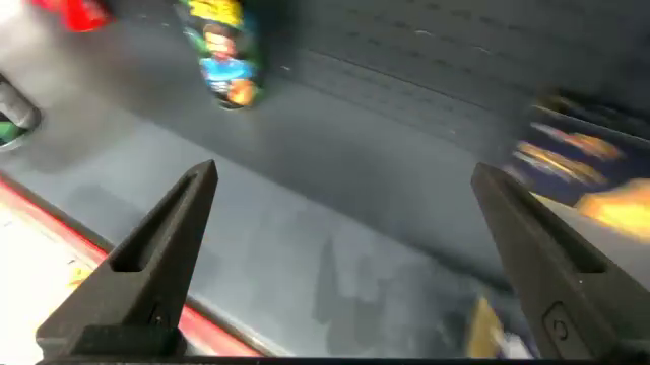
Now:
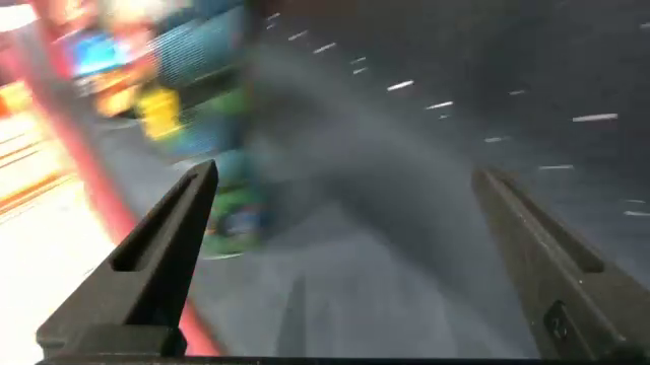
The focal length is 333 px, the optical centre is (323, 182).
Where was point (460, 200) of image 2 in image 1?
[308, 122]
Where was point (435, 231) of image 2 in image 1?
[290, 153]
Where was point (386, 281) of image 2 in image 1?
[259, 200]
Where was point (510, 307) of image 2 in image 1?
[345, 190]
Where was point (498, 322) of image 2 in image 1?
[337, 202]
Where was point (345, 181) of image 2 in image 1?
[217, 135]
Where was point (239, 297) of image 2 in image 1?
hidden
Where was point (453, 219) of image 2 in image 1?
[303, 139]
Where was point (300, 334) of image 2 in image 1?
[203, 254]
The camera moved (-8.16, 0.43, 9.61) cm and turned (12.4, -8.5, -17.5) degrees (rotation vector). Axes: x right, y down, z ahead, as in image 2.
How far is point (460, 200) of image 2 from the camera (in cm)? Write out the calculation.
Same point in image 1: (308, 122)
Lens distortion: small
Corrected for the turn = (308, 122) rotated by (-12.4, 8.5, 17.5) degrees = (365, 199)
Parallax in x = 365 − 460 = -95 px
Pixels from centre = 365 − 323 = 42 px
Depth = (focal length × move right − pixels from centre × move ahead) ÷ parallax = (333 × (-8.16) − 42 × 9.61) ÷ (-95) = (-2717.28 − 403.62) ÷ (-95) = -3120.9 ÷ (-95) = 32.9 cm
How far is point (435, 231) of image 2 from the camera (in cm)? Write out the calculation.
Same point in image 1: (290, 153)
Lens distortion: small
Corrected for the turn = (290, 153) rotated by (-12.4, 8.5, 17.5) degrees = (338, 223)
Parallax in x = 338 − 435 = -97 px
Pixels from centre = 338 − 323 = 15 px
Depth = (focal length × move right − pixels from centre × move ahead) ÷ parallax = (333 × (-8.16) − 15 × 9.61) ÷ (-97) = (-2717.28 − 144.15) ÷ (-97) = -2861.43 ÷ (-97) = 29.5 cm
